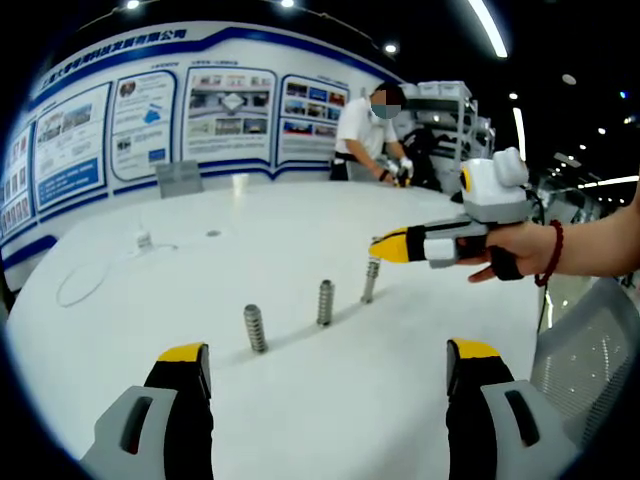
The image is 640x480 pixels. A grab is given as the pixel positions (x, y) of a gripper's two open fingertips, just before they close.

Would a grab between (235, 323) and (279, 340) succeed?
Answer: Yes

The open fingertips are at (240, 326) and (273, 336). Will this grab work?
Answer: Yes

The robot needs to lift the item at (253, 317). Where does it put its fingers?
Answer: [[237, 333], [274, 330]]

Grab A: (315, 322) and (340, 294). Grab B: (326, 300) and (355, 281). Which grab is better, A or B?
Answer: A

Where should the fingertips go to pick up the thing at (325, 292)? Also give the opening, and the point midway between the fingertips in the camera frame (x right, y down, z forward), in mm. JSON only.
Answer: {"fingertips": [[311, 315], [336, 296]], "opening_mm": 44, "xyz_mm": [0, 66, 226]}

